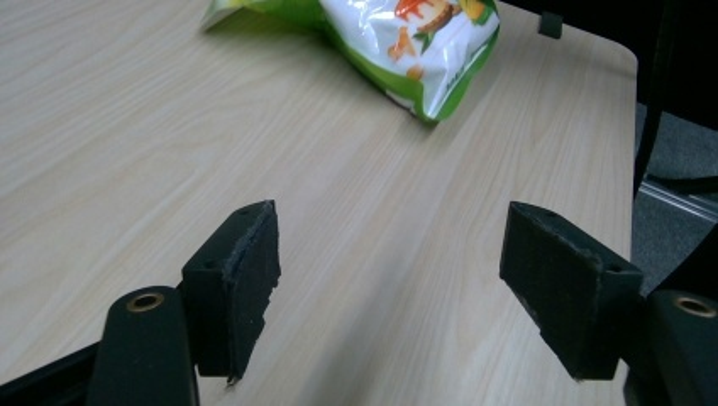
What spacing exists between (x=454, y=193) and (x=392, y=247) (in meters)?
0.054

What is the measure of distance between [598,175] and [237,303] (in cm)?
24.6

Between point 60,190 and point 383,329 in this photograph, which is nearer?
point 383,329

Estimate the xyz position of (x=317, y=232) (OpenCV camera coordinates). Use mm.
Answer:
(-20, 15, 184)

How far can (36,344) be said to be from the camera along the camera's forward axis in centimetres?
13.9

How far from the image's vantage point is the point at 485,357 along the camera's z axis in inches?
6.17

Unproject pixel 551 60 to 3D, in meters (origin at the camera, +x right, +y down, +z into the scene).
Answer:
(0.168, -0.123, 0.315)

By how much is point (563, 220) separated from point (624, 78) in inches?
12.09

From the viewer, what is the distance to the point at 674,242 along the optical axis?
1026 millimetres

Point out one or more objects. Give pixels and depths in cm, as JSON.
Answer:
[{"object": "bag", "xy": [407, 41], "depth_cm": 22.8}]

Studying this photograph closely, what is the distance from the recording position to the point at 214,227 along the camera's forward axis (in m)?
0.178

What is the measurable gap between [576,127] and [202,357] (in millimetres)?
282

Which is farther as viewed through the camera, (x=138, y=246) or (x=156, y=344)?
(x=138, y=246)

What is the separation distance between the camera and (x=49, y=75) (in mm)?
227

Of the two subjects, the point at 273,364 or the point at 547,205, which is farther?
the point at 547,205

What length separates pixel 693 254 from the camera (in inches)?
13.03

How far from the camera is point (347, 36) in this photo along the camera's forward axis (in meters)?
0.231

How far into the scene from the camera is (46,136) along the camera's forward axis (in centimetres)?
19.8
